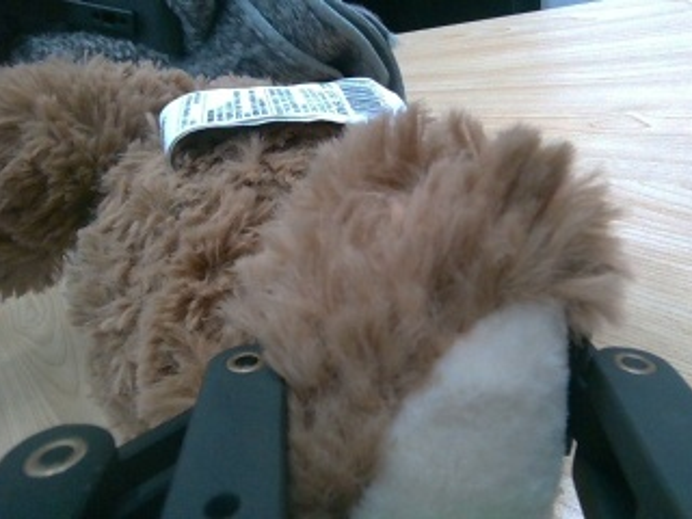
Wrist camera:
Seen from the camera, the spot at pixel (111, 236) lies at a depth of 10.5 cm.
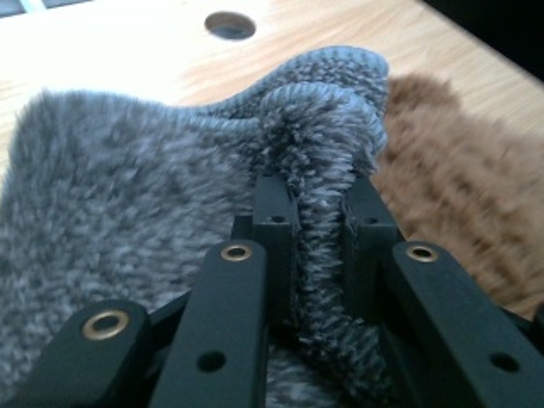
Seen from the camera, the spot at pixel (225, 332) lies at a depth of 5.6 cm.
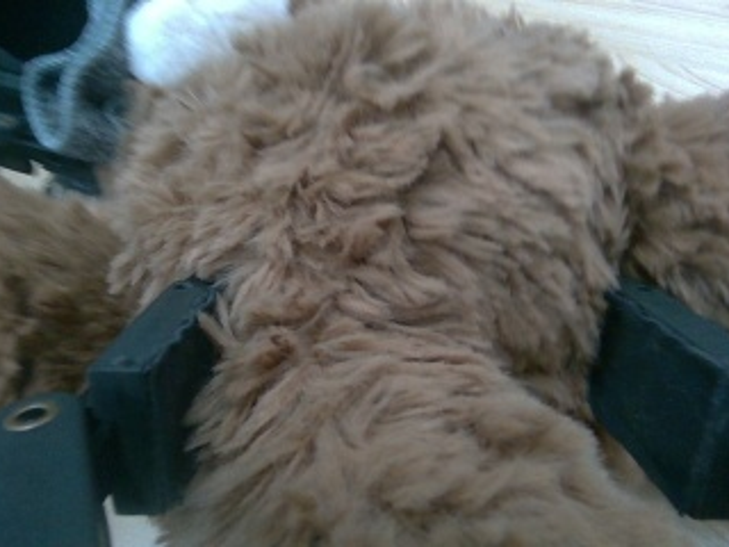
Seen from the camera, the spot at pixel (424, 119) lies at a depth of 8.1 cm.
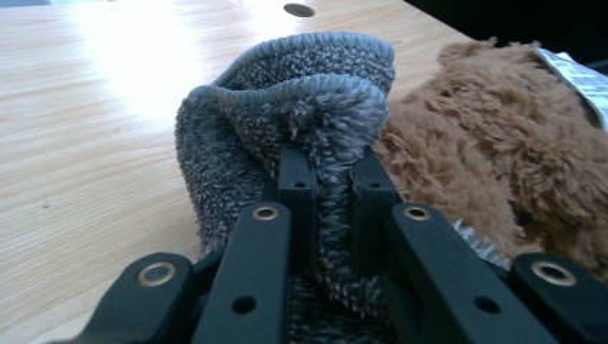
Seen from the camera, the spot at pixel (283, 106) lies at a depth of 10.7 cm.
